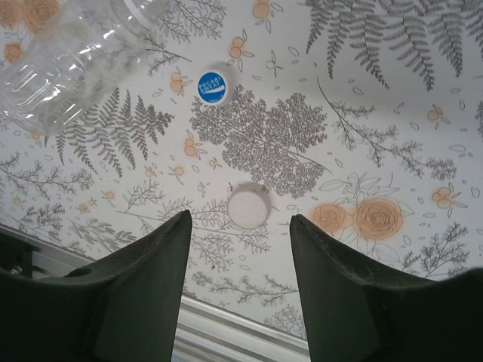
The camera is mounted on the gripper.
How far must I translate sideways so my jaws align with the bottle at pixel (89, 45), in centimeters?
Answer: Left 14.4 cm
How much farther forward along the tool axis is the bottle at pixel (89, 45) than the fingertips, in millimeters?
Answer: 194 mm
